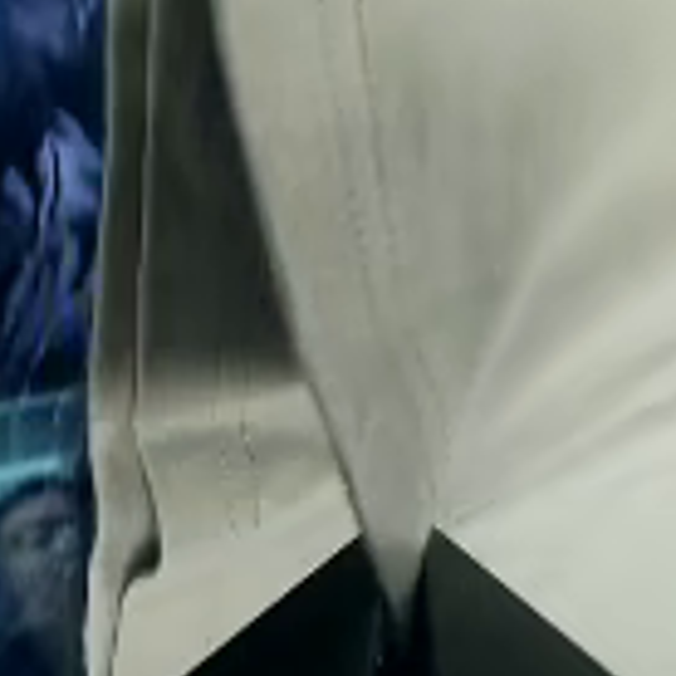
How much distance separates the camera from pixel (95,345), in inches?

~9 inches

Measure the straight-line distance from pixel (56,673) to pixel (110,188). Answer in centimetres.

~12 centimetres

